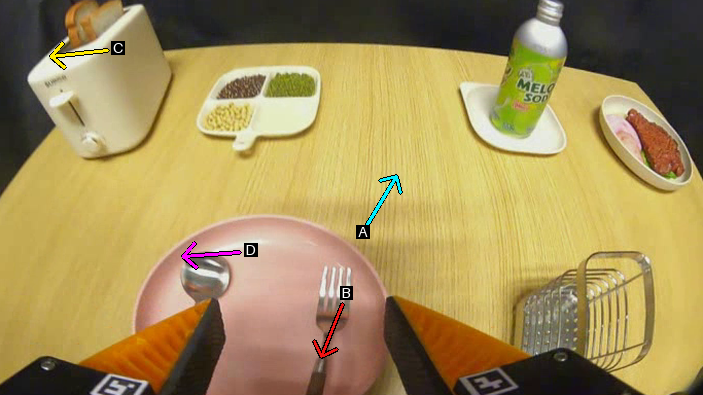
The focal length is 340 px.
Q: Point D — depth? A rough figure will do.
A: 10 in
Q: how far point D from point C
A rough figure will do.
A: 13 in
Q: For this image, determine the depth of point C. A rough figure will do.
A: 10 in
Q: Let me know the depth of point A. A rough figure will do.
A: 14 in
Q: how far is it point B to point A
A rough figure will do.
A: 8 in
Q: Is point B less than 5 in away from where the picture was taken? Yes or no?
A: No
